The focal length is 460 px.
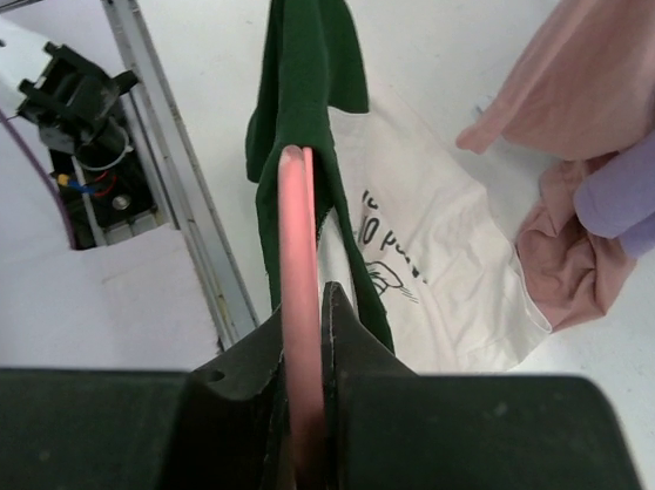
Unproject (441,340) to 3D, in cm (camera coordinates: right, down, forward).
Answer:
(11.9, 9.9, 47.6)

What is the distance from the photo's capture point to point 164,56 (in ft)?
2.061

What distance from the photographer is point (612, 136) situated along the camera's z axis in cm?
35.2

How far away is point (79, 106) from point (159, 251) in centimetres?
17.0

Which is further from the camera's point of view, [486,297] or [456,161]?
[456,161]

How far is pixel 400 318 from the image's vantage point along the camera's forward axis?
48.3 cm

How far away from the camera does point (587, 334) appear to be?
1.544 ft

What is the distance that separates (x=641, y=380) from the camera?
45.2cm

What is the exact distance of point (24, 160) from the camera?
0.581 m

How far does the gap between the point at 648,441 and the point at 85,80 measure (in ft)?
2.141

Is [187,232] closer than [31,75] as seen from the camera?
No

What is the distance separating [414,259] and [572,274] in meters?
0.166

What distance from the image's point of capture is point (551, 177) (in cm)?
51.7

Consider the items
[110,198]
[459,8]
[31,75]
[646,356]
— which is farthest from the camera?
[459,8]

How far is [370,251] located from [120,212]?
0.295 meters

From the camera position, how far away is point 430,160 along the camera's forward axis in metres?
0.548

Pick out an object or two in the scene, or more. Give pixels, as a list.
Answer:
- thin pink hanger [295, 219]

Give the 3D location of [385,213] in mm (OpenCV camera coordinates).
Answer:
(67, -36, 527)
